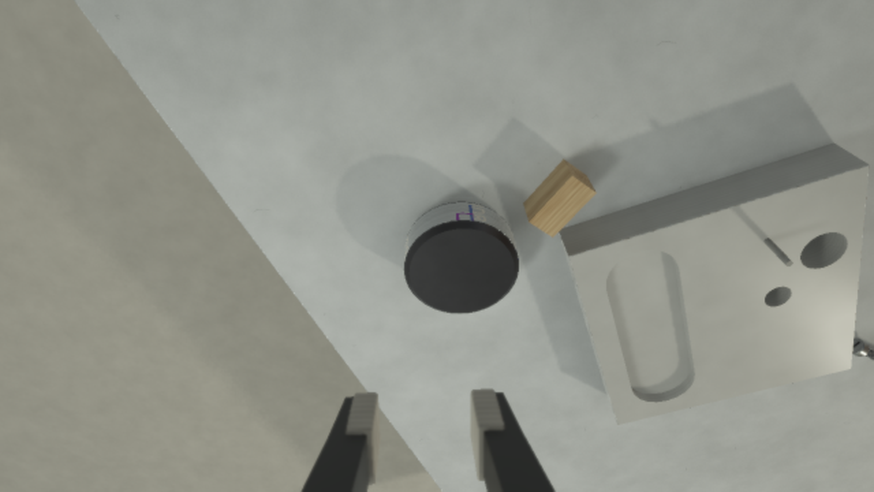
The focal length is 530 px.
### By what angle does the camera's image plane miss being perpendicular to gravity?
34 deg

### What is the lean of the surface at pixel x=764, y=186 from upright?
0 deg

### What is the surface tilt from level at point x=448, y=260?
0 deg

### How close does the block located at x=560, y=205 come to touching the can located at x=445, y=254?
0.7 inches

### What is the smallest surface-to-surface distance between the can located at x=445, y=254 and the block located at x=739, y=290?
1.4 inches

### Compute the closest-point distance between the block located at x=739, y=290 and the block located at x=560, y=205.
0.6 inches

